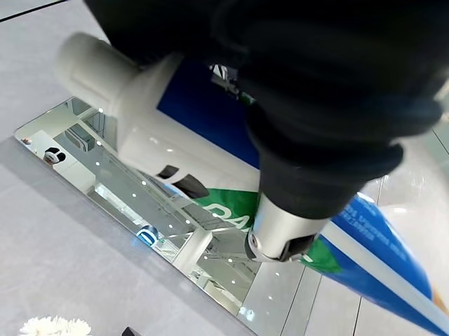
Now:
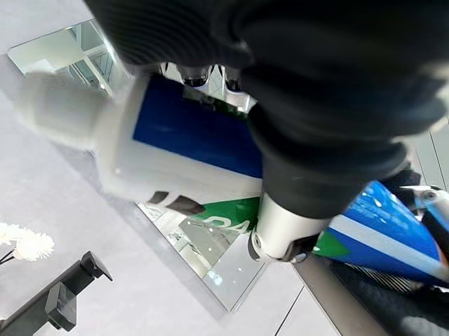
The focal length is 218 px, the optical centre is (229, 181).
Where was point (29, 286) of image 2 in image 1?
out of view
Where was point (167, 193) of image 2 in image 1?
moved
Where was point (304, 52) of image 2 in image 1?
on the gripper
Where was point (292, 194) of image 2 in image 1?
on the gripper
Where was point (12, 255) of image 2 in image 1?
out of view
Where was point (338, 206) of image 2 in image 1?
on the gripper
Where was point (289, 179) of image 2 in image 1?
on the gripper
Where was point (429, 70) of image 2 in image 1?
on the gripper
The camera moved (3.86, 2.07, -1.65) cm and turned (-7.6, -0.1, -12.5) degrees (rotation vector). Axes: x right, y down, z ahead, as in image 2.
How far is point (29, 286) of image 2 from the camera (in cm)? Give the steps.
Same point in image 1: out of view, so can't triangulate
Depth ≈ 36.7 cm
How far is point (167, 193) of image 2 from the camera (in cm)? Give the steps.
Same point in image 1: it moved, so can't triangulate
Depth ≈ 7.8 cm
